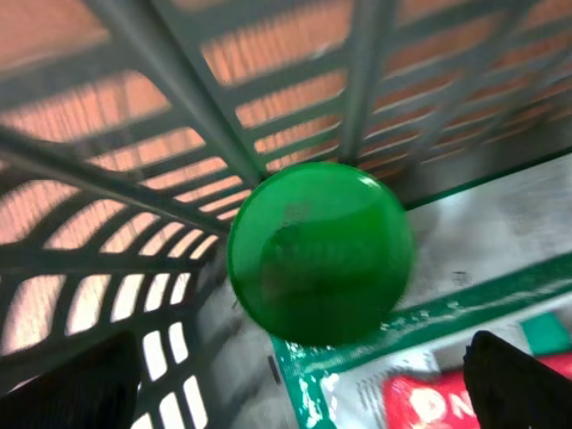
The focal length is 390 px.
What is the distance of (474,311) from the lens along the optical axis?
200 mm

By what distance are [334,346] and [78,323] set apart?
87 mm

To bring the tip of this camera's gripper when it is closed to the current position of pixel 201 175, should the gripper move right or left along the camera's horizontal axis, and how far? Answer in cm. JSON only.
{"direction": "left", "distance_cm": 2.9}

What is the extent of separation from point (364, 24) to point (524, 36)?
0.06 metres

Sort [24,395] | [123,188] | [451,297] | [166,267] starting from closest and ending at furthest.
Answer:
1. [24,395]
2. [123,188]
3. [166,267]
4. [451,297]

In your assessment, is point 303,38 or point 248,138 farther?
point 248,138

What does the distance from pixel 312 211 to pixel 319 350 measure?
9.9cm

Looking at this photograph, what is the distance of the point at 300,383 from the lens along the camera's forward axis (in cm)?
20.4

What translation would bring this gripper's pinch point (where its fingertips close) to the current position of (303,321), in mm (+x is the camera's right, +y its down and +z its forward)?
(3, 3, 39)

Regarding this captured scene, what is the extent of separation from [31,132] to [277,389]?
17.8cm

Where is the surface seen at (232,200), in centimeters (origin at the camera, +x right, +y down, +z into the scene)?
(-2.2, -0.6, 16.2)

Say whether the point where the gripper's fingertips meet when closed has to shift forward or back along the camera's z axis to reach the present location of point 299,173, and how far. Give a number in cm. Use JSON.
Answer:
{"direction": "forward", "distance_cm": 4.3}

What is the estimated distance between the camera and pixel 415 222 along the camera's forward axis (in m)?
0.21

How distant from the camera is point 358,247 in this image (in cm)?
13.6

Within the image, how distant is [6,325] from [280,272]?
3.17 inches

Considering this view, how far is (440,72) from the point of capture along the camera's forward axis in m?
0.10

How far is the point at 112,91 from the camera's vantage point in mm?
66

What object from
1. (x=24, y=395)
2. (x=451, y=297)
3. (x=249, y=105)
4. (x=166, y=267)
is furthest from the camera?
(x=451, y=297)

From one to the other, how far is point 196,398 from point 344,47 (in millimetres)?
186

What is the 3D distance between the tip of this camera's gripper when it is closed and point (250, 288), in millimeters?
46

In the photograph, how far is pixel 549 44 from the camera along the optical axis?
0.348 feet

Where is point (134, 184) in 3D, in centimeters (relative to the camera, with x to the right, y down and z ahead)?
(-4.2, -0.8, 10.8)

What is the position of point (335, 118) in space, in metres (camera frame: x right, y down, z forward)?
(0.014, -0.028, 0.112)

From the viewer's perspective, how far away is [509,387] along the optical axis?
7.5cm

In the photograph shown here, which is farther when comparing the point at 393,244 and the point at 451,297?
the point at 451,297

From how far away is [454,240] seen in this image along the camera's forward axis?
20.7 centimetres

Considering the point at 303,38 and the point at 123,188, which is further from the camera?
the point at 123,188
